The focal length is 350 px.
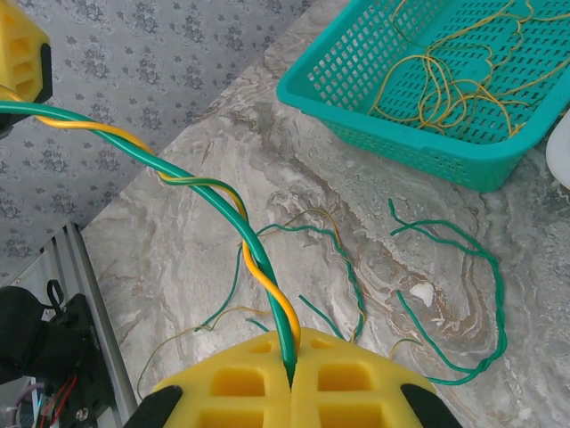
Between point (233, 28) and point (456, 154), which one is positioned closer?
point (456, 154)

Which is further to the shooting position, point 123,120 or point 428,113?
point 123,120

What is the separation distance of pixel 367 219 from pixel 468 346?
0.490ft

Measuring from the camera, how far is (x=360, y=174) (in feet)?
1.320

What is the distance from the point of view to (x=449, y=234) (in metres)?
0.318

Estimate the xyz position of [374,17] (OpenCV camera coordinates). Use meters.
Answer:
(0.107, -0.239, 0.420)

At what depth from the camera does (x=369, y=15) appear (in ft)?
1.358

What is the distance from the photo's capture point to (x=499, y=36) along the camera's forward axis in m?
0.406

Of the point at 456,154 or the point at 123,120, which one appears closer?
the point at 456,154

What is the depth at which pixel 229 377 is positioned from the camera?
7.2cm

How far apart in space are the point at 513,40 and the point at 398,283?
1.031ft

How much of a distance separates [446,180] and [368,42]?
202 millimetres

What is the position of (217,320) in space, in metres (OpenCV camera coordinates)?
(-0.075, 0.116, 0.380)

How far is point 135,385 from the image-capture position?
0.393m

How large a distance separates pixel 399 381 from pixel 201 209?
46.2 centimetres

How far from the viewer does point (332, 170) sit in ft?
1.397

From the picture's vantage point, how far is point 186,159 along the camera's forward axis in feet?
1.946
